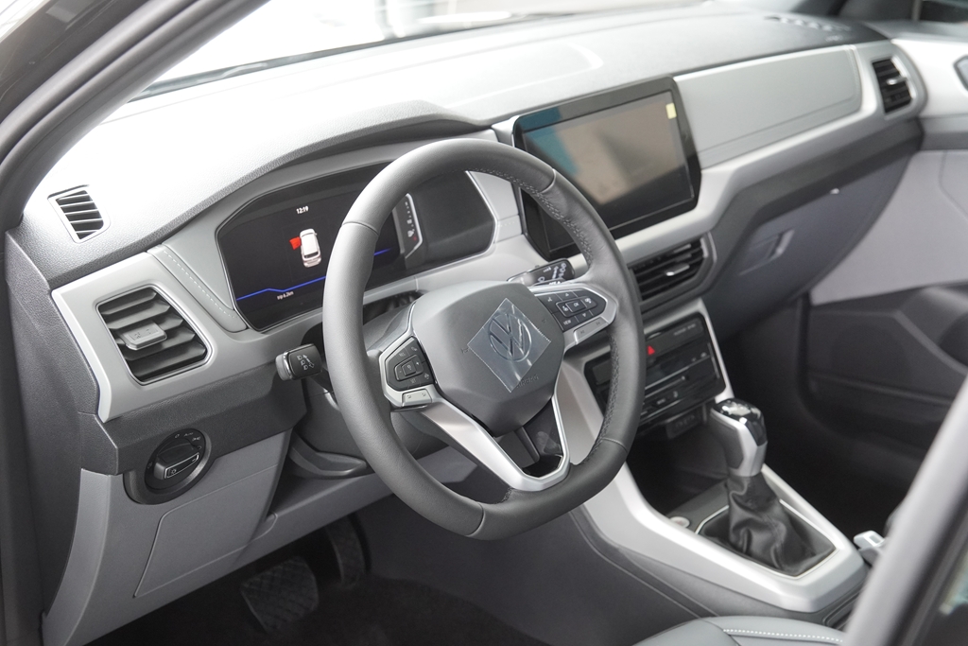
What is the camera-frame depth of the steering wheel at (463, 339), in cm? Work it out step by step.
Edge pixels: (483, 140), (483, 541)
Physical size across the view ≈ 37.3 cm
Apparent size = 541 - 140 = 401 px
Focal length ≈ 1370 px
Depth = focal length · physical size / apparent size = 1370 · 37.3 / 401 = 127.4 cm
